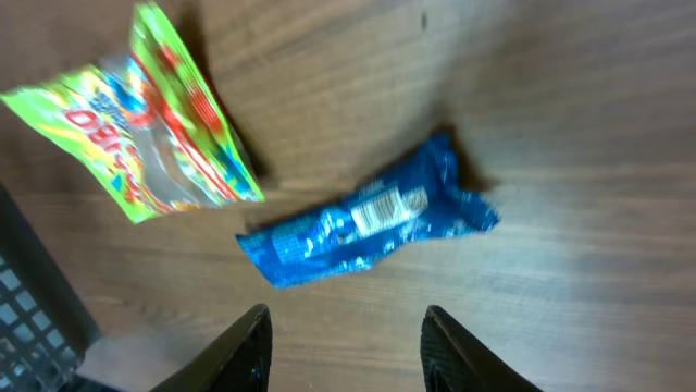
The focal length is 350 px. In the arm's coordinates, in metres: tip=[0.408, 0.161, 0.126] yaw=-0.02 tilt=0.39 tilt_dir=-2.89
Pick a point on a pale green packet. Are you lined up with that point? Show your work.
Pale green packet: at (128, 112)
Where the gripper would land: (430, 148)
Offset right in the image: about -0.181 m
Offset up in the image: about 0.011 m
Image right, in the arm's axes = (cos(yaw), sin(yaw)) = (cos(-0.02), sin(-0.02)) = (1.000, -0.020)
Image up, in the arm's axes = (-sin(yaw), cos(yaw)) = (0.020, 1.000)
Move = offset right * image right + offset up * image up = -0.181 * (1.000, -0.020) + 0.011 * (0.020, 1.000) = (-0.181, 0.015) m
New position = tip + move = (0.408, 0.161) + (-0.181, 0.015) = (0.227, 0.176) m
Distance to move = sqrt((-0.181)^2 + 0.015^2) = 0.182 m
Lined up (within 0.02 m)? 0.182 >= 0.02, so no
